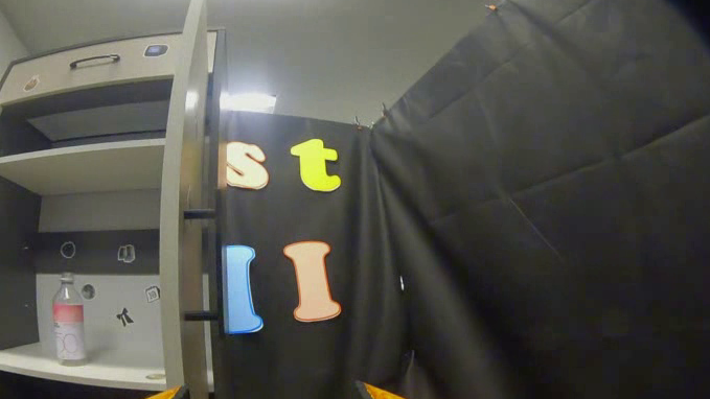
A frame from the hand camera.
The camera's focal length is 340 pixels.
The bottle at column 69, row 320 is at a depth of 0.385 m.
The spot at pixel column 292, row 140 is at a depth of 1.316 m.
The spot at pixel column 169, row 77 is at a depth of 0.537 m.
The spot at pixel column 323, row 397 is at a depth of 0.933 m.
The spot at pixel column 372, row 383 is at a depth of 1.002 m.
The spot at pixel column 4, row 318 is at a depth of 0.365 m.
